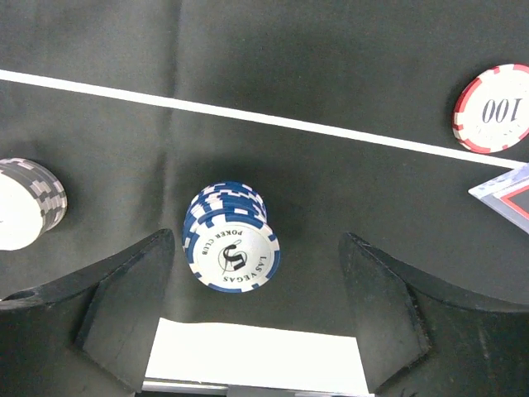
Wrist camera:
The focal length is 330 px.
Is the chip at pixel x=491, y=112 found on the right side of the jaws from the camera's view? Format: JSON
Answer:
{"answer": true}
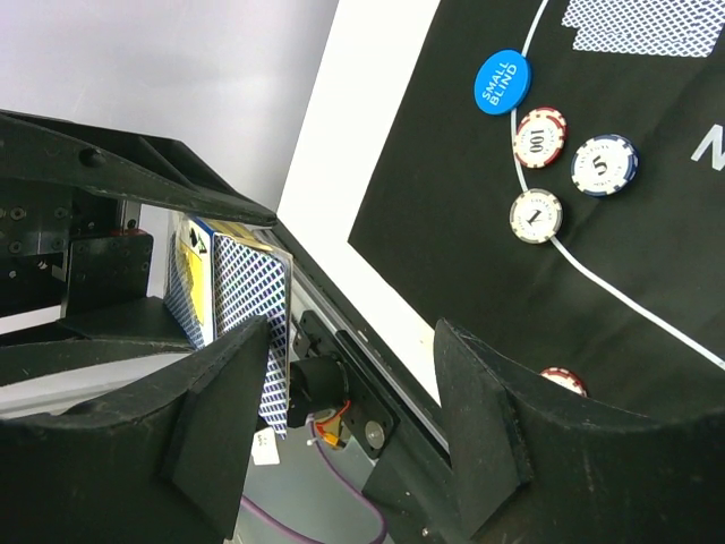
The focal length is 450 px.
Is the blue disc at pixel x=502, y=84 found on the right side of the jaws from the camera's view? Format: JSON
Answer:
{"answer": true}
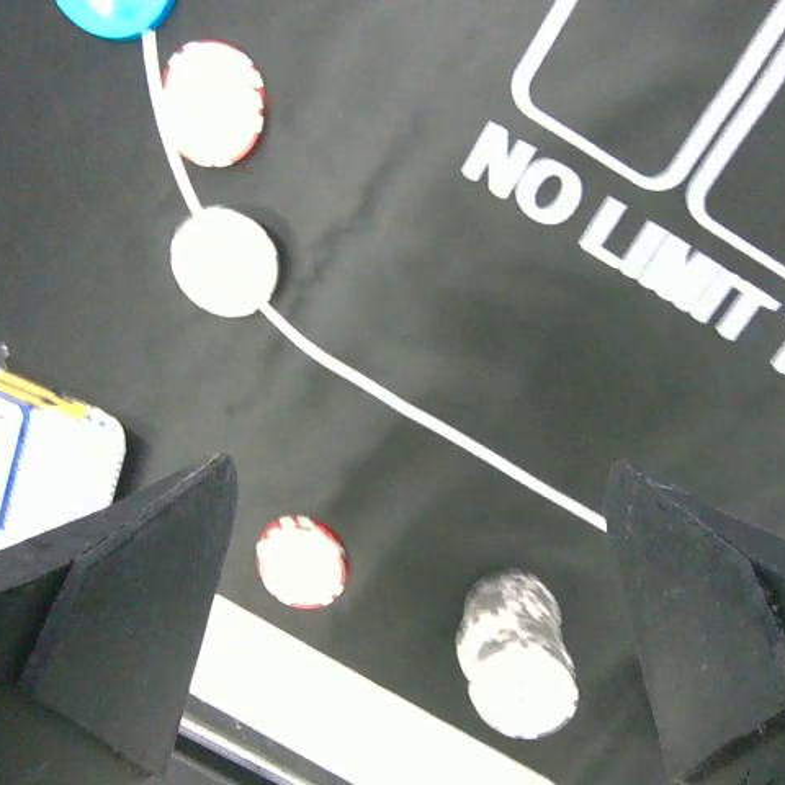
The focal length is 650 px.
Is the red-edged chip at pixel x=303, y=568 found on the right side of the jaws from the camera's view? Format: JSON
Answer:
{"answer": false}
